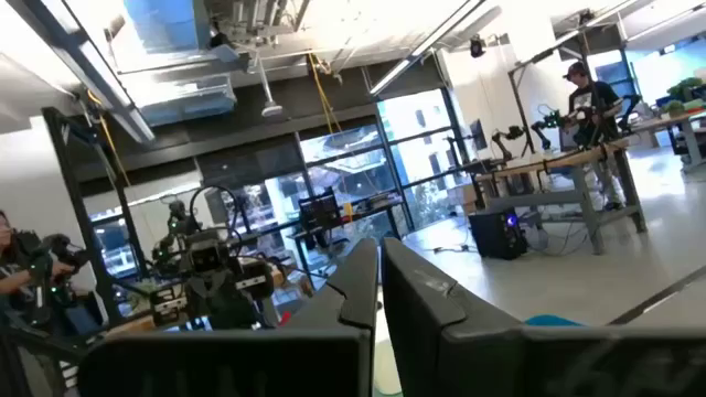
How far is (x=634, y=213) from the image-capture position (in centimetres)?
319.0

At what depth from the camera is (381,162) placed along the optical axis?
5.139m

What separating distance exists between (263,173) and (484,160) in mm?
2797

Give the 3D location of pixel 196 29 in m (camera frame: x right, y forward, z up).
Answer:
(-1.295, 2.969, 1.394)

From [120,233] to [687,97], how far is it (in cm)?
675.8

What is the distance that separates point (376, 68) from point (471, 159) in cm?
193.3

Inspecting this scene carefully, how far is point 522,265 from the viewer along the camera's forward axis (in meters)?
3.246

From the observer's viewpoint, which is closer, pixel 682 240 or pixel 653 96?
pixel 682 240

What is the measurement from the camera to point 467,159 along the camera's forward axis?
475.5cm

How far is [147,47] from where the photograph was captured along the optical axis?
298.6 cm

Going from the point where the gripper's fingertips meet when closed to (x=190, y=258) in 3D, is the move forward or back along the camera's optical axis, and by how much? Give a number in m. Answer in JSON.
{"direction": "forward", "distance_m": 0.438}

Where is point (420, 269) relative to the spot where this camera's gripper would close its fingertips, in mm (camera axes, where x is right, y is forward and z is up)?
(5, -27, 2)

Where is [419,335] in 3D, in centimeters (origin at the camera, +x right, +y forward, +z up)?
(1.3, 7.0, -2.7)

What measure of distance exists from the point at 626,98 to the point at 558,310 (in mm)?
2283

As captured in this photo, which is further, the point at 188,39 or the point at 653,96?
the point at 653,96

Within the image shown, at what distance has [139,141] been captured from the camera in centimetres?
416.9

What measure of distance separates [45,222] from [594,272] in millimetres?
4084

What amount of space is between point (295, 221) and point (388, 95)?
2237mm

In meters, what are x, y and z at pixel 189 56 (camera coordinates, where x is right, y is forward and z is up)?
(-1.584, 3.461, 1.355)

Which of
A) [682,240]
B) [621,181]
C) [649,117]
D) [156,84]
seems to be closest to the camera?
[682,240]

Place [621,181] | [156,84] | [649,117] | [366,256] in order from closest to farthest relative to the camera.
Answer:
[366,256], [621,181], [156,84], [649,117]

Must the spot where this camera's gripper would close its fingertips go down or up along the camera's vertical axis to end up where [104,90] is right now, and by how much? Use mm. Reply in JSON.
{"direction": "up", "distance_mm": 818}

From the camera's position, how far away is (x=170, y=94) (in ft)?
12.634

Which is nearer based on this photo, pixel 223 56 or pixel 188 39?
pixel 188 39

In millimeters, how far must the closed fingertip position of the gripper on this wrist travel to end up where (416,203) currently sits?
5093

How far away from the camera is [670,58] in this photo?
177.45 inches

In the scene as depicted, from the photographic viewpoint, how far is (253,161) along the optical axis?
15.589 ft
